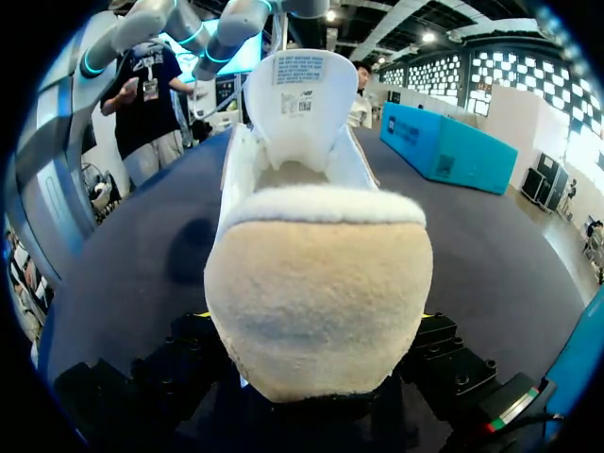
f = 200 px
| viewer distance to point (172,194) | 27.9 cm |
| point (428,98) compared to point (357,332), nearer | point (357,332) |
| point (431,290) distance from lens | 15.5 cm |
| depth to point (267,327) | 4.7 cm |
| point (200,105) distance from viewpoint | 320.0 cm |
